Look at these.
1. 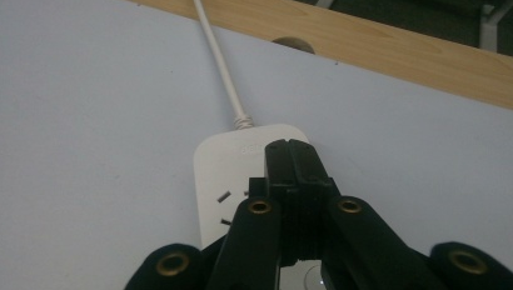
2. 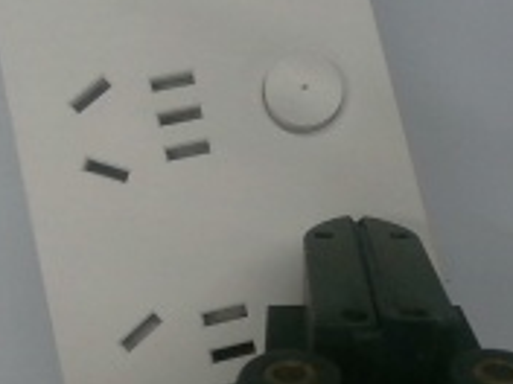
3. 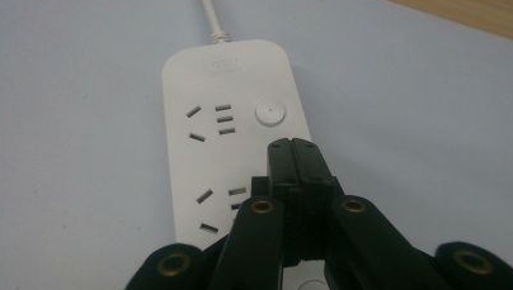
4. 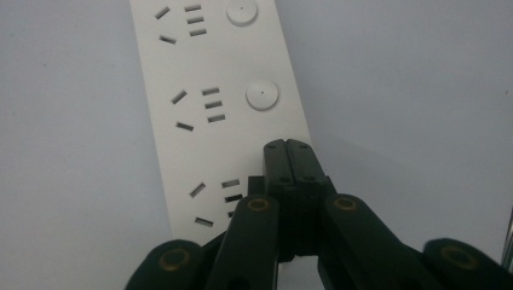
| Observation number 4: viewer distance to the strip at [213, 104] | 12 centimeters. |
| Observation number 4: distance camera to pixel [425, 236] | 14 centimeters. |
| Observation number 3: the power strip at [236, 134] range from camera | 13 centimeters. |
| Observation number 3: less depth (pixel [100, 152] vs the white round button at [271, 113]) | The white round button at [271, 113]. |
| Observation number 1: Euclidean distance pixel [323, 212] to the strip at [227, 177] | 8 centimeters. |
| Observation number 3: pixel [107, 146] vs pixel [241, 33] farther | Pixel [241, 33]. |
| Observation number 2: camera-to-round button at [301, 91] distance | 11 centimeters. |
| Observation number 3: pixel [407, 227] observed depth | 15 centimeters. |
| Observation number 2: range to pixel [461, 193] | 15 centimeters. |
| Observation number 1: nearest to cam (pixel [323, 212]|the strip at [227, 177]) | Pixel [323, 212]. |
